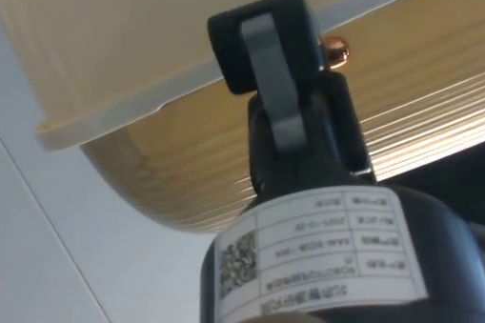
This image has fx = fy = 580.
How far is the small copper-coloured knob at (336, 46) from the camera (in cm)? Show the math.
Actual size ≈ 1.4 cm
Endpoints: (334, 37), (341, 65)
Apparent size = √((341 − 334)² + (65 − 37)²) = 29 px
Depth = focal length × actual size / apparent size = 580 × 1.4 / 29 = 28.0 cm
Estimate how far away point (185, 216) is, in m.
0.350
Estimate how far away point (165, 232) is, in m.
1.295
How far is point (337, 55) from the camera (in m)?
0.274
